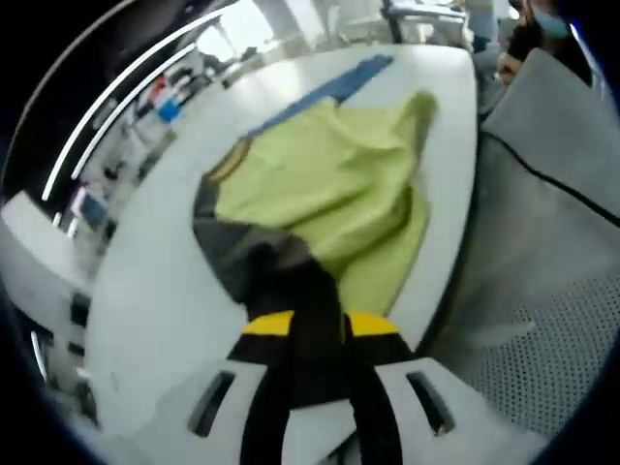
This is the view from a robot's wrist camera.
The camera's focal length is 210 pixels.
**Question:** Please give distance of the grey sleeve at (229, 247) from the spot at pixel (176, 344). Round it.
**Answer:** Roughly 18 cm.

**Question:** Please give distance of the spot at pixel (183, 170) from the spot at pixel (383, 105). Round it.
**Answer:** Roughly 53 cm.

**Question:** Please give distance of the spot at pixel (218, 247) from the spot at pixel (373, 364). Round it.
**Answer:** Roughly 21 cm.

